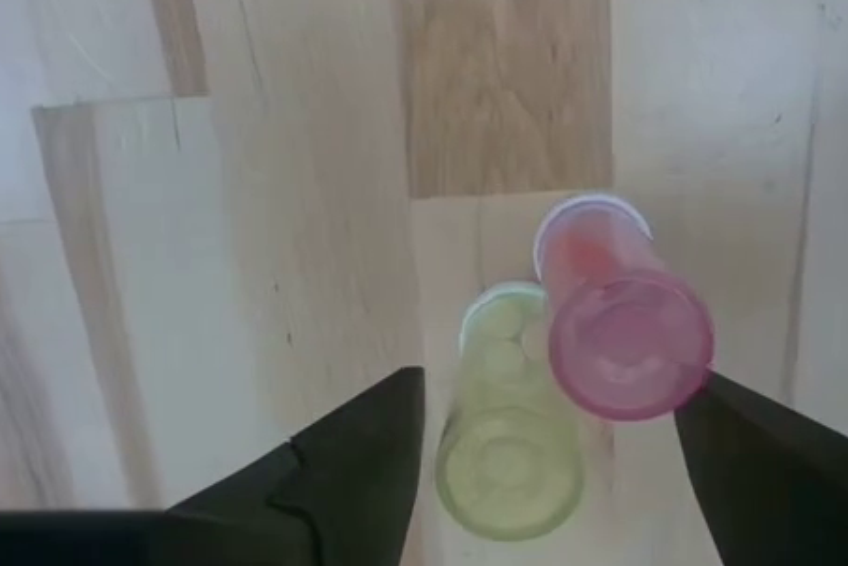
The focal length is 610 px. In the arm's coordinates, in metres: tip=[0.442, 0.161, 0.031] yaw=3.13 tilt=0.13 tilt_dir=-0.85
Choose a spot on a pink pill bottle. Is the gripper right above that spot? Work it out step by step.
Pink pill bottle: pixel (622, 334)
Going straight down, the gripper lands at: (555, 389)
Offset right in the image ≈ 0.009 m
Offset up in the image ≈ 0.019 m
Image right, in the arm's axes = (cos(yaw), sin(yaw)) = (cos(3.13), sin(3.13)) = (-1.000, 0.012)
Image up, in the arm's axes = (-sin(yaw), cos(yaw)) = (-0.012, -1.000)
Move = offset right × image right + offset up × image up = 0.009 × (-1.000, 0.012) + 0.019 × (-0.012, -1.000) = (-0.009, -0.019) m
Target = tip + move = (0.442, 0.161) + (-0.009, -0.019) = (0.433, 0.142) m
Length of the move = √((-0.009)² + (-0.019)²) = 0.021 m
Lined up (within 0.02 m)? 0.021 ≥ 0.02, so no
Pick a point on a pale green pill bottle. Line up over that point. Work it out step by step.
Pale green pill bottle: pixel (508, 441)
Going straight down, the gripper lands at: (555, 389)
Offset right in the image ≈ -0.007 m
Offset up in the image ≈ 0.002 m
Image right, in the arm's axes = (cos(yaw), sin(yaw)) = (cos(3.13), sin(3.13)) = (-1.000, 0.012)
Image up, in the arm's axes = (-sin(yaw), cos(yaw)) = (-0.012, -1.000)
Move = offset right × image right + offset up × image up = -0.007 × (-1.000, 0.012) + 0.002 × (-0.012, -1.000) = (0.007, -0.002) m
Target = tip + move = (0.442, 0.161) + (0.007, -0.002) = (0.449, 0.159) m
Length of the move = √(0.007² + (-0.002)²) = 0.007 m
Lined up to begin with (within 0.02 m)? 0.007 < 0.02, so yes
